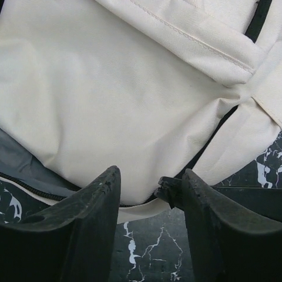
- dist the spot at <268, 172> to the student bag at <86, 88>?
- Best guess: 9.5 inches.
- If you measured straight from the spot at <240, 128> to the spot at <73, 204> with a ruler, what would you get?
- I get 7.2 inches.
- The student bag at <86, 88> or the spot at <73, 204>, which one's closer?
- The spot at <73, 204>.
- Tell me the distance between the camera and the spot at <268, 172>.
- Estimated at 12.3 inches.
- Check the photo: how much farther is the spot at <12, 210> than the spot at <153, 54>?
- Close to 2.4 inches.
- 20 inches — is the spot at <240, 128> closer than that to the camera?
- yes
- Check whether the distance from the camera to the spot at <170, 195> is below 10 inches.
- yes
